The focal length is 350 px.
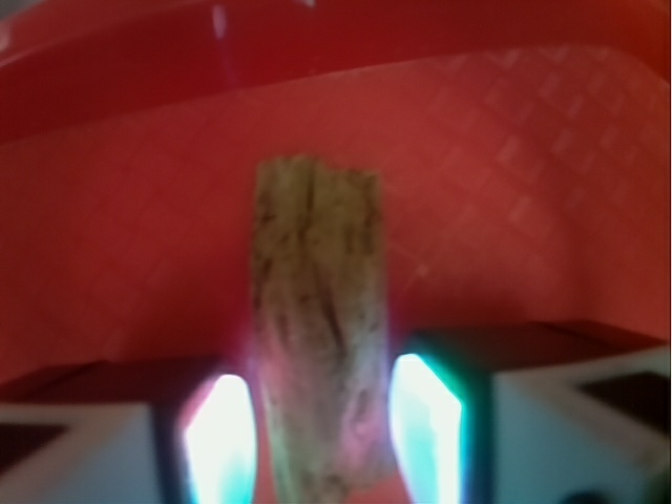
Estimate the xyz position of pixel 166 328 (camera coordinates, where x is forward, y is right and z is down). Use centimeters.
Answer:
(6.8, -3.1, 1.4)

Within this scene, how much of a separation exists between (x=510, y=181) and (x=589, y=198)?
0.018 m

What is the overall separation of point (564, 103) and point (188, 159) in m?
0.080

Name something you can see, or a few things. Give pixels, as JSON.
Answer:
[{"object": "wood chip", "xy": [318, 327]}]

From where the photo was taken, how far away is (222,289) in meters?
0.069

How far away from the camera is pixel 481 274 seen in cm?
6.8

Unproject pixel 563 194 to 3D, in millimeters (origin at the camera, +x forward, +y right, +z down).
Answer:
(69, 50, -13)

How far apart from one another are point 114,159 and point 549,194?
3.56 inches

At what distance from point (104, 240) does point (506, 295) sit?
0.270 feet

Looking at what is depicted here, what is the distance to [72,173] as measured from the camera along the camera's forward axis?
0.230 ft

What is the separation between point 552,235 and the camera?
0.068m

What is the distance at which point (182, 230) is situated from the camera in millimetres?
69

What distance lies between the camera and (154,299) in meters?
0.069

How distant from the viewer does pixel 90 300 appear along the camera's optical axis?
0.069 m

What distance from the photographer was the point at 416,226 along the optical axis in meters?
0.069
